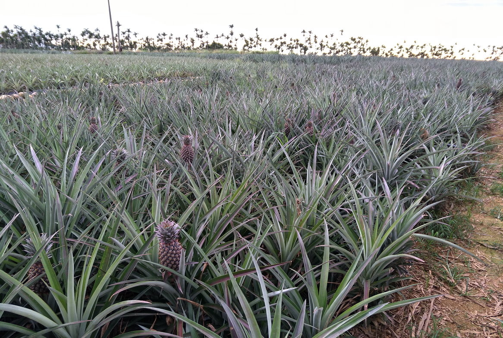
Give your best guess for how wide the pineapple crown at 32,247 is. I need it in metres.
Close to 0.099 m.
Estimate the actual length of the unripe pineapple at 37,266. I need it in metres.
Approximately 0.211 m.
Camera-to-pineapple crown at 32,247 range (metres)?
That's 1.121 m.
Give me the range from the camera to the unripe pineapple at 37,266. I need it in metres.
The unripe pineapple at 37,266 sits about 1.143 m away.
